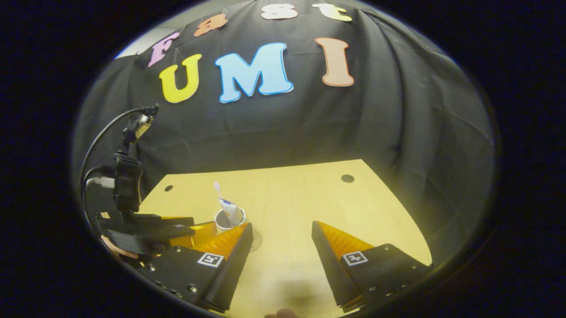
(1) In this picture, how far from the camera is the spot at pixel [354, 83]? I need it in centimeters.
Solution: 46.1 cm
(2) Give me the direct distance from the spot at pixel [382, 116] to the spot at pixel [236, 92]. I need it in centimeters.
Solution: 67.5 cm
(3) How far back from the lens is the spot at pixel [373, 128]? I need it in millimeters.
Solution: 552 mm
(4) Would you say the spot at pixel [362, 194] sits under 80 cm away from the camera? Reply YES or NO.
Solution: YES
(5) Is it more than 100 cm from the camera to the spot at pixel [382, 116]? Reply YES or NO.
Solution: NO
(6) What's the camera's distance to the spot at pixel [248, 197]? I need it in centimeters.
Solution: 46.9 cm
